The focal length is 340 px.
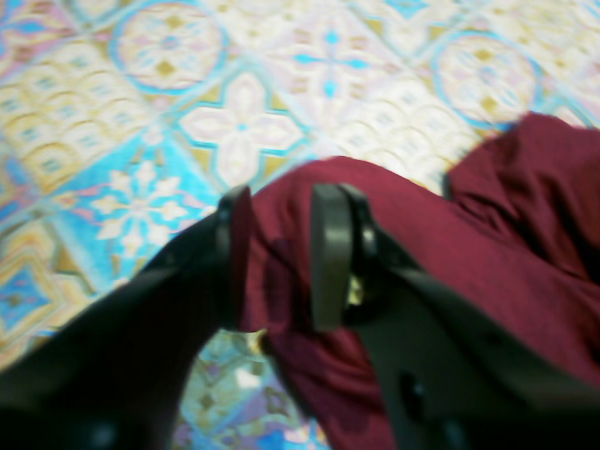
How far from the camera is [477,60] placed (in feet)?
0.888

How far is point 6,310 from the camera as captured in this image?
0.197 metres

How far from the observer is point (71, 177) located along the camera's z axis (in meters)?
0.221

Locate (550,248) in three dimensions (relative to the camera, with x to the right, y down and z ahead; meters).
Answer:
(0.155, 0.015, 0.213)

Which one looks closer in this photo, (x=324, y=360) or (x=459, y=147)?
(x=324, y=360)

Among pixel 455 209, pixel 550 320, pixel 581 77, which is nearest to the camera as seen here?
pixel 550 320

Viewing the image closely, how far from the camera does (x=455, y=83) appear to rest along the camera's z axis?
0.263 meters

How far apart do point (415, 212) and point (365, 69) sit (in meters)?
0.123

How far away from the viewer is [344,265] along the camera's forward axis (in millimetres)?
90

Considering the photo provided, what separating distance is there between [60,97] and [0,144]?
5.0 centimetres

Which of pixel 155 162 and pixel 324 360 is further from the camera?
pixel 155 162

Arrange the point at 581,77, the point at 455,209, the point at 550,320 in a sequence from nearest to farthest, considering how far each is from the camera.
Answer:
1. the point at 550,320
2. the point at 455,209
3. the point at 581,77

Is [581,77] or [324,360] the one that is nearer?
[324,360]

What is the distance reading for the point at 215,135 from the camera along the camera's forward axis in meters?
0.236

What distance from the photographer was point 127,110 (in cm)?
23.7

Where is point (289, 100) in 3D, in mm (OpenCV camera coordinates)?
(-8, -90, 248)

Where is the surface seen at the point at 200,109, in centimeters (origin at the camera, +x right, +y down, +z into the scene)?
(-7.1, -8.2, 24.1)

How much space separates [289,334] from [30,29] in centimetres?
29.2

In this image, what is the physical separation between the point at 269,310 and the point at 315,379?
47 millimetres

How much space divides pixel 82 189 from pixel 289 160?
5.42 inches

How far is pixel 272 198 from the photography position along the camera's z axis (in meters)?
0.218

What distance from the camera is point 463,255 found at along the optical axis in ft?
0.698

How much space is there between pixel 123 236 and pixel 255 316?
0.099 meters
